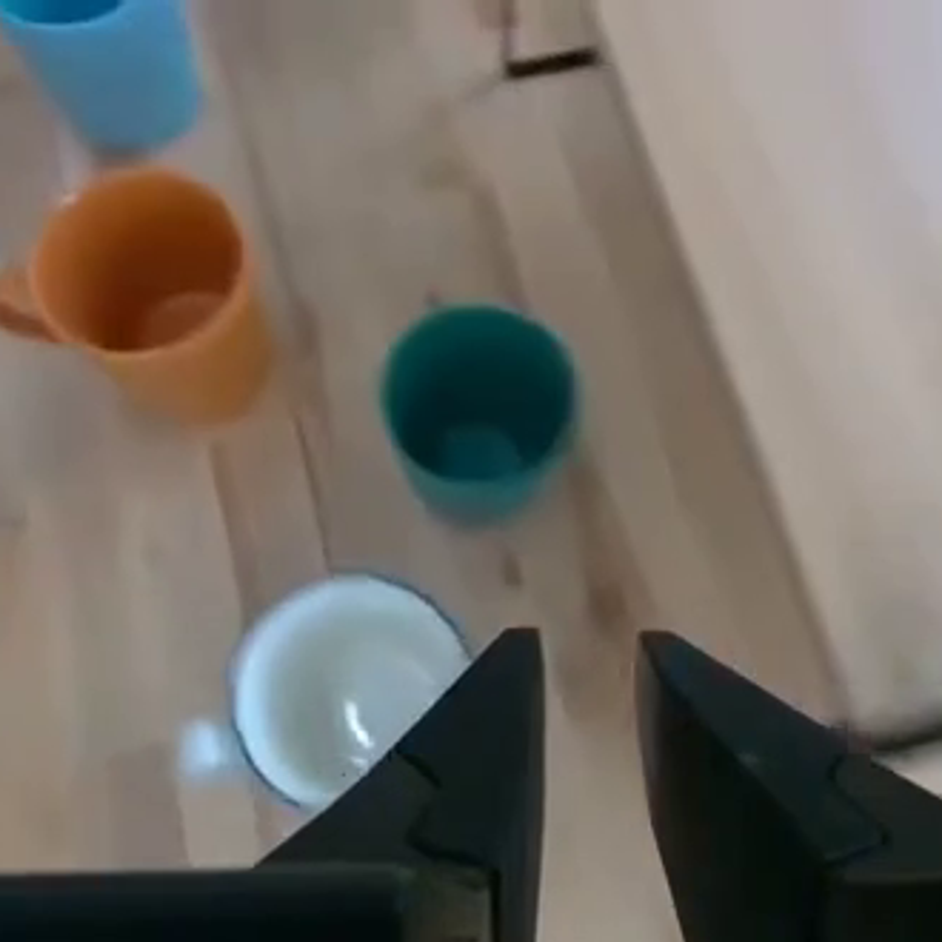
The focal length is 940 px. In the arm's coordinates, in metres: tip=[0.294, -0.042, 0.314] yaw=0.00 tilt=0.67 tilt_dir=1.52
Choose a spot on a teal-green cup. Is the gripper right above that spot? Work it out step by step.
Teal-green cup: pixel (480, 383)
Spot straight below the gripper: (519, 768)
Error right in the picture ≈ -0.020 m
Error up in the picture ≈ 0.168 m
Picture right, in the arm's axes = (cos(yaw), sin(yaw)) = (cos(0.00), sin(0.00)) = (1.000, 0.000)
Picture up, in the arm's axes = (-sin(yaw), cos(yaw)) = (0.000, 1.000)
Move = error right × picture right + error up × picture up = -0.020 × (1.000, 0.000) + 0.168 × (0.000, 1.000) = (-0.020, 0.168) m
Goal = tip + move = (0.294, -0.042) + (-0.020, 0.168) = (0.274, 0.126) m
Distance to move = √((-0.020)² + 0.168²) = 0.169 m
Lined up (within 0.02 m)? 0.169 ≥ 0.02, so no
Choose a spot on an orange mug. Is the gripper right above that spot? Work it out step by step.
Orange mug: pixel (132, 286)
Spot straight below the gripper: (519, 768)
Error right in the picture ≈ -0.187 m
Error up in the picture ≈ 0.218 m
Picture right, in the arm's axes = (cos(yaw), sin(yaw)) = (cos(0.00), sin(0.00)) = (1.000, 0.000)
Picture up, in the arm's axes = (-sin(yaw), cos(yaw)) = (0.000, 1.000)
Move = error right × picture right + error up × picture up = -0.187 × (1.000, 0.000) + 0.218 × (0.000, 1.000) = (-0.187, 0.218) m
Goal = tip + move = (0.294, -0.042) + (-0.187, 0.218) = (0.107, 0.176) m
Distance to move = √((-0.187)² + 0.218²) = 0.287 m
Lined up (within 0.02 m)? 0.287 ≥ 0.02, so no
